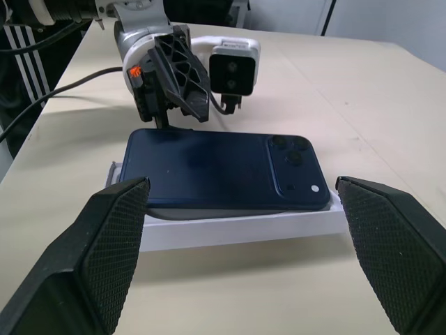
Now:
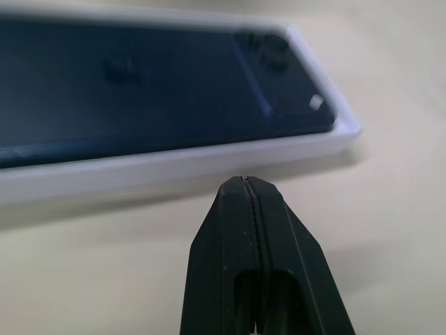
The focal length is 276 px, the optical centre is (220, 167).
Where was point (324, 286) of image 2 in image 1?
on the gripper
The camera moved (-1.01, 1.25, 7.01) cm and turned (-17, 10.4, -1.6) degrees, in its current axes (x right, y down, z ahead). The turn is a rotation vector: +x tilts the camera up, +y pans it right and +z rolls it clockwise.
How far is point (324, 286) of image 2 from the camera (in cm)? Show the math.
Same point in image 1: it moves with the camera, so can't triangulate
Depth by eye ≈ 5.7 cm
